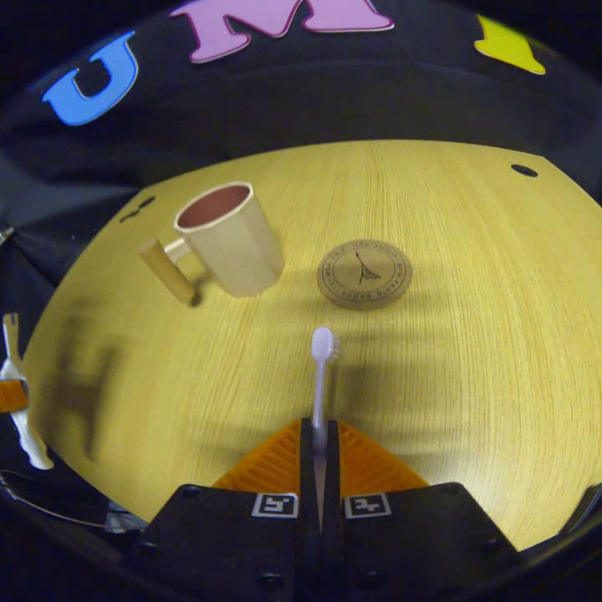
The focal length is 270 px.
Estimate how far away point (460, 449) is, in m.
0.140
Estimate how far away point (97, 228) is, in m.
0.701
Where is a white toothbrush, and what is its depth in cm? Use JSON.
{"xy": [324, 341], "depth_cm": 16.5}
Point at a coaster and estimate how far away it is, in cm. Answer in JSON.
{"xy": [364, 270], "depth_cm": 25.0}
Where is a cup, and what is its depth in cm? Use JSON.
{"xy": [220, 224], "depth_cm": 19.2}
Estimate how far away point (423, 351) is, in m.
0.192
